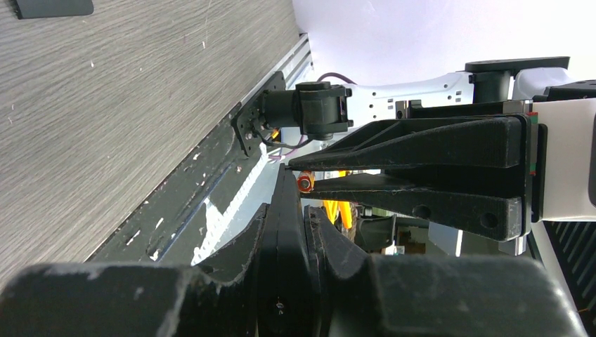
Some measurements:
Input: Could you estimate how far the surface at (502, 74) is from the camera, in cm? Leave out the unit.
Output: 43.2
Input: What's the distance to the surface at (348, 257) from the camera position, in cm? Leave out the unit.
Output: 7.7
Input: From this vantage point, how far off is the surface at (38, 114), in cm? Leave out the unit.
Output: 21.6
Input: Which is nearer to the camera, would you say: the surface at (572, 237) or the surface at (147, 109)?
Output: surface at (147, 109)
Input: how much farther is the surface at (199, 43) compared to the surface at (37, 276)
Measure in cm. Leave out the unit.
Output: 34.3
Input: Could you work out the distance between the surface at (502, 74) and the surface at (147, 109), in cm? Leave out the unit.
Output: 47.1
